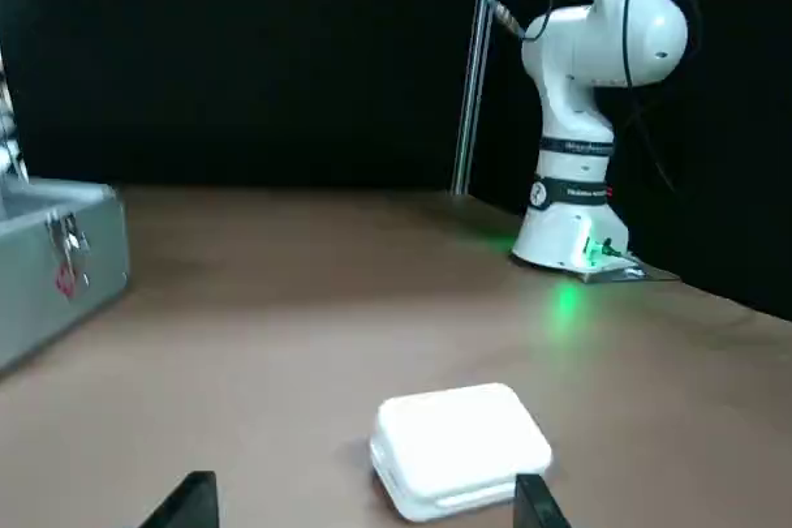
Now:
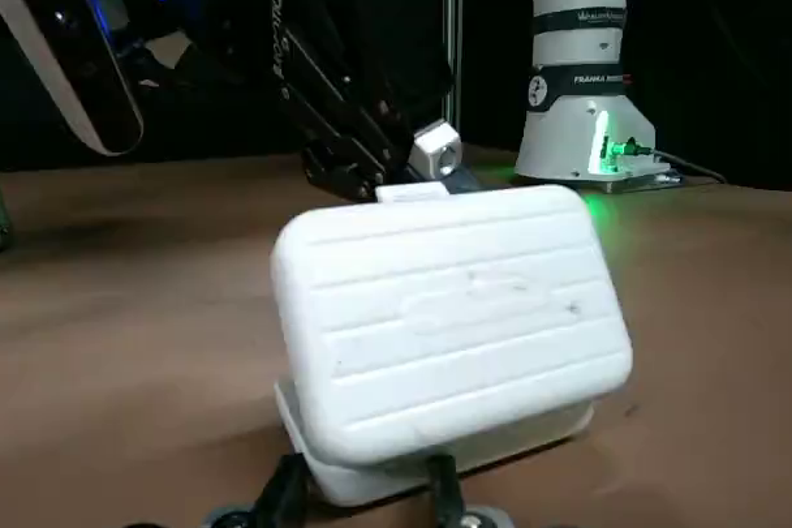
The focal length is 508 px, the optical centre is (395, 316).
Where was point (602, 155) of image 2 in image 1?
[584, 251]
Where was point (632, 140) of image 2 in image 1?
[608, 240]
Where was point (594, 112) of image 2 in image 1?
[580, 218]
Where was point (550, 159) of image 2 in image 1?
[543, 247]
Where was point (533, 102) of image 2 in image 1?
[534, 201]
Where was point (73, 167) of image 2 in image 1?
[128, 186]
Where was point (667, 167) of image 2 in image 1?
[634, 263]
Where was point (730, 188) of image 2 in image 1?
[680, 288]
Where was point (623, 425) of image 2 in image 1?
[560, 483]
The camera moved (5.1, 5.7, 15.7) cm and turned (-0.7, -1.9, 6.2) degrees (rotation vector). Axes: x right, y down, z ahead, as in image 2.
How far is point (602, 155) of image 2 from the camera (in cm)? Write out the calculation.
Match in image 1: (584, 251)
Lens distortion: small
Without the rotation = (584, 251) rotated by (0.7, 1.9, -6.2) degrees = (595, 223)
Parallax in y = 223 − 155 = 68 px
Pixels from centre = 223 − 316 = -93 px
Depth = (focal length × move down − pixels from centre × move ahead) / parallax = (508 × 5.7 − (-93) × 15.7) / 68 = (2895.6 − (-1460.1)) / 68 = 4355.7 / 68 = 64.1 cm
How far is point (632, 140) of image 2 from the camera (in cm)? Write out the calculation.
Match in image 1: (608, 240)
Lens distortion: small
Without the rotation = (608, 240) rotated by (0.7, 1.9, -6.2) degrees = (619, 209)
Parallax in y = 209 − 140 = 69 px
Pixels from centre = 209 − 316 = -107 px
Depth = (focal length × move down − pixels from centre × move ahead) / parallax = (508 × 5.7 − (-107) × 15.7) / 69 = (2895.6 − (-1679.9)) / 69 = 4575.5 / 69 = 66.3 cm
